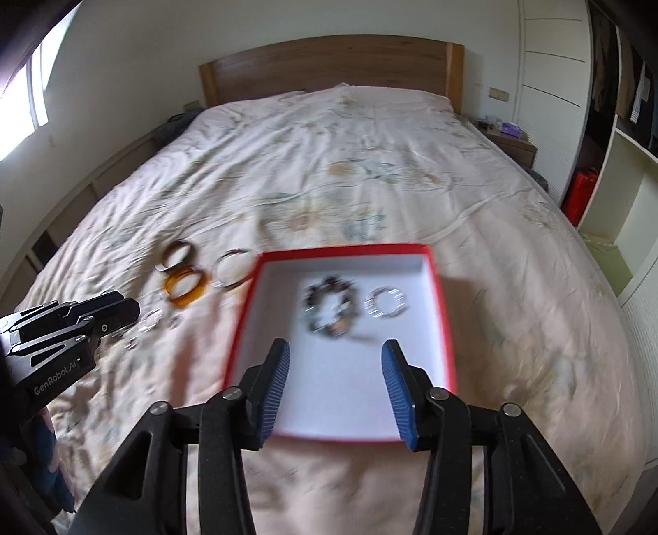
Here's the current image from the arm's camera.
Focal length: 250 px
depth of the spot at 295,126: 835 millimeters
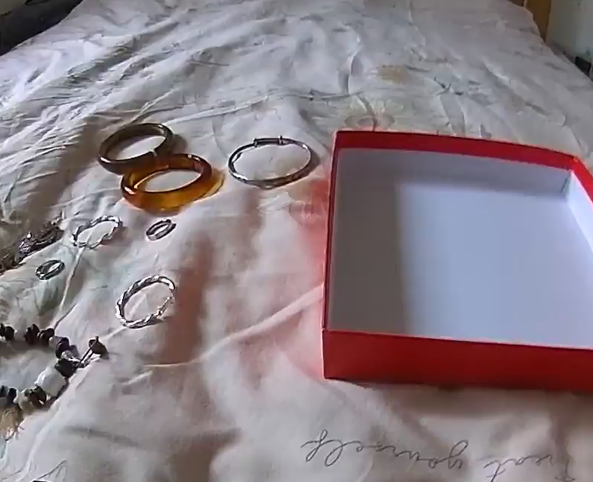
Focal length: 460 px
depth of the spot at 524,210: 341 millimeters
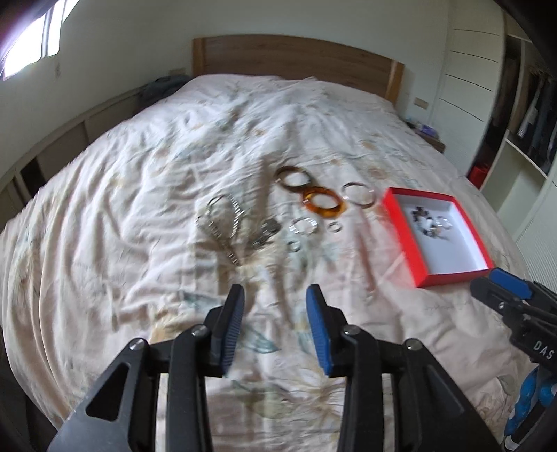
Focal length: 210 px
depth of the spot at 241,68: 1415 millimeters
